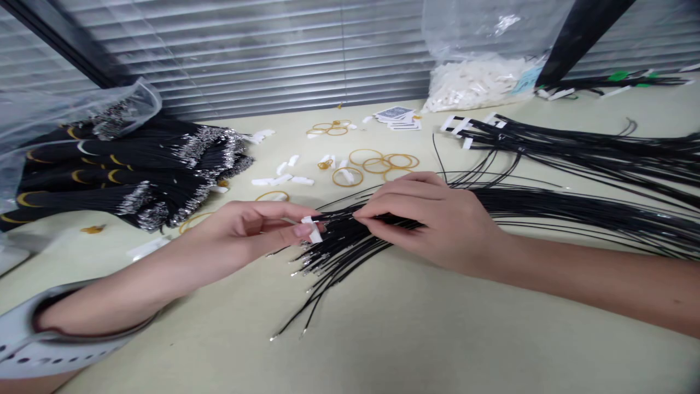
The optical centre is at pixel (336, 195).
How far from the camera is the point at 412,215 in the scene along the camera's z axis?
4.16 inches

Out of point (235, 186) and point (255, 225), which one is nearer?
point (255, 225)

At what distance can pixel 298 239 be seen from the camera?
13.3cm

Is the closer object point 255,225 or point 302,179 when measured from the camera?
point 255,225

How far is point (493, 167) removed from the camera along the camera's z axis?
0.733ft

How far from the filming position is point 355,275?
141 mm

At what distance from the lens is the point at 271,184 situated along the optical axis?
0.235 metres

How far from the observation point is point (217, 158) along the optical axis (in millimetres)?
249

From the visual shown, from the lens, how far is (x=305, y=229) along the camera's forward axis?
0.455 ft

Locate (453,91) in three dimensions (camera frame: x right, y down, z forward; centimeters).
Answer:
(22.9, -26.9, 33.6)

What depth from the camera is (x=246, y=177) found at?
0.257 m

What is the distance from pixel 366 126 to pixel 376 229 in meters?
0.305

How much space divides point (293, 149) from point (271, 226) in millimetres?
203

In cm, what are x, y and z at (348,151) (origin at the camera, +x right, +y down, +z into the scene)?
(1.9, -9.8, 28.5)

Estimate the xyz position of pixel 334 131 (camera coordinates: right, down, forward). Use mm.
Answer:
(-3, -171, 344)

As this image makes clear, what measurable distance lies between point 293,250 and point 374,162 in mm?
191

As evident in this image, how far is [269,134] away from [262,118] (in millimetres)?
128

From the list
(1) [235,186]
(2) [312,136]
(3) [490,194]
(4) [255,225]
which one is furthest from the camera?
(2) [312,136]

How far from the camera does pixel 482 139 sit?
257mm

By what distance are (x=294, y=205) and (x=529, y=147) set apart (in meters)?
0.324

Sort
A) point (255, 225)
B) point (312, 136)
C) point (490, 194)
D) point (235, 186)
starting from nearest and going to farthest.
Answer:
point (255, 225) → point (490, 194) → point (235, 186) → point (312, 136)

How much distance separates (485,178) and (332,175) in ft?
0.619

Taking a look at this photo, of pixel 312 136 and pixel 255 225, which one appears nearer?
pixel 255 225
